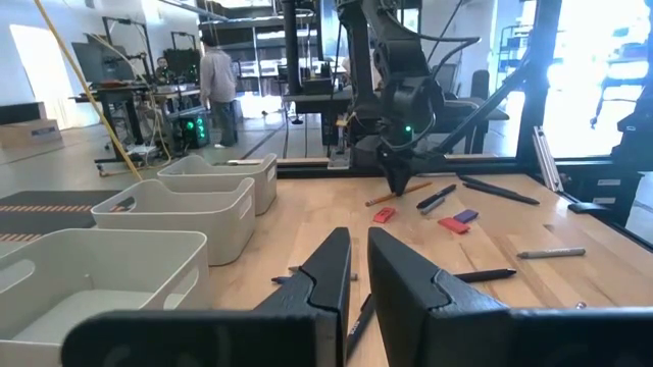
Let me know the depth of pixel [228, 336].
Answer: I'd estimate 3.6 cm.
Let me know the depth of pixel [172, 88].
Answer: I'd estimate 434.6 cm.
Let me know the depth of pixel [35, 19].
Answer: I'd estimate 468.6 cm.
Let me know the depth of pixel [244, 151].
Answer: I'd estimate 414.2 cm.
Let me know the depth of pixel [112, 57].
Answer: I'd estimate 379.5 cm.
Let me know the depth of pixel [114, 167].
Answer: I'd estimate 412.4 cm.
